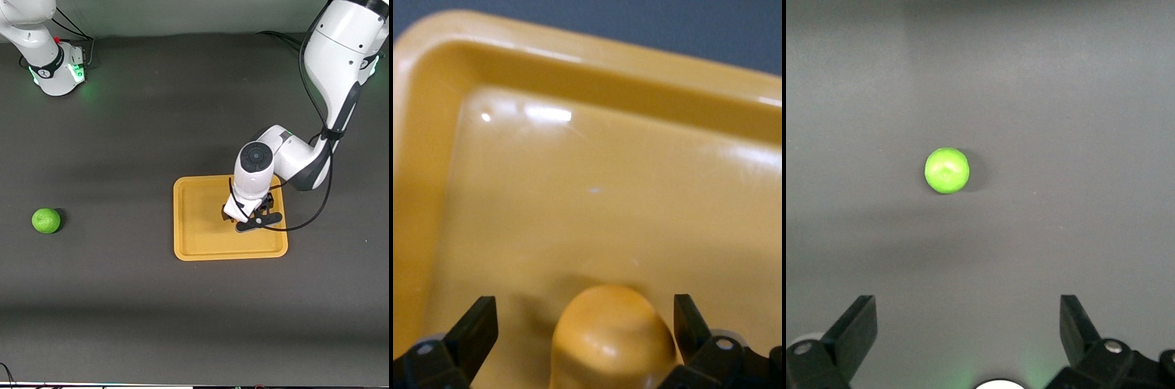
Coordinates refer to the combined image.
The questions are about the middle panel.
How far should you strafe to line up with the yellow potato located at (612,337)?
1.3 cm to the right.
